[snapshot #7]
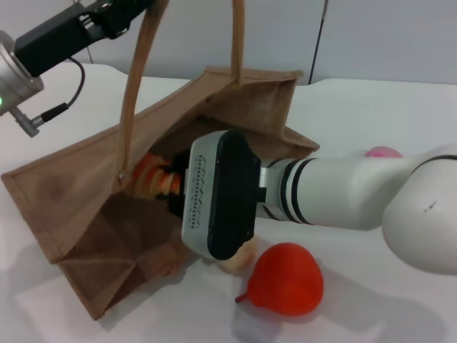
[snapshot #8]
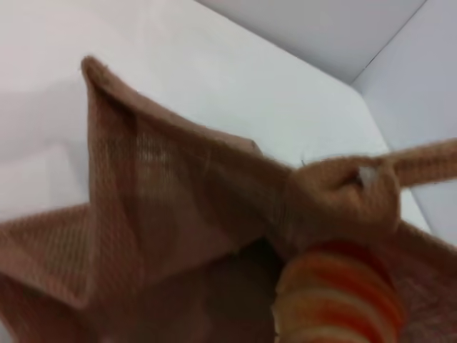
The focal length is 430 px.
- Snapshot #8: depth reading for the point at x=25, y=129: 12 inches
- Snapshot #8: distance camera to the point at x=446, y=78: 24 inches
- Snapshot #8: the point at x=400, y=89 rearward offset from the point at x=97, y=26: 10 inches
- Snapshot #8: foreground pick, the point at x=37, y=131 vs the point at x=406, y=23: the point at x=37, y=131
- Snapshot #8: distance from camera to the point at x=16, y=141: 12 inches
